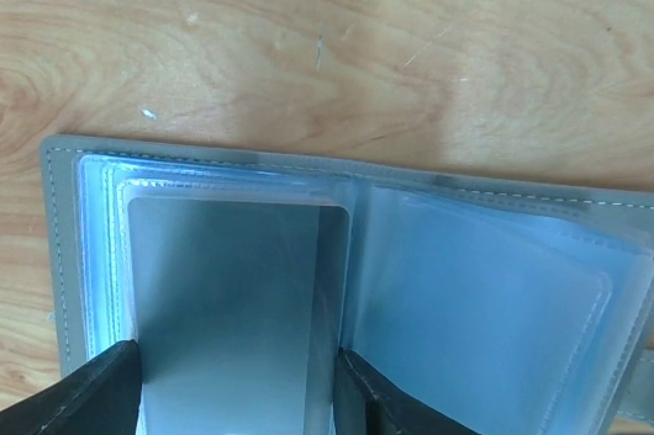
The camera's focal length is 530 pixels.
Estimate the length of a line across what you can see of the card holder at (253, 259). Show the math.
True size: about 16.6 cm
Edges: (57, 302), (647, 355)
Apparent size = sqrt((647 - 57)^2 + (355 - 302)^2) = 592 px
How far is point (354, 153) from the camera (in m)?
0.131
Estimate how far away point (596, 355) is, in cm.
13.6
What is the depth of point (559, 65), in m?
0.116
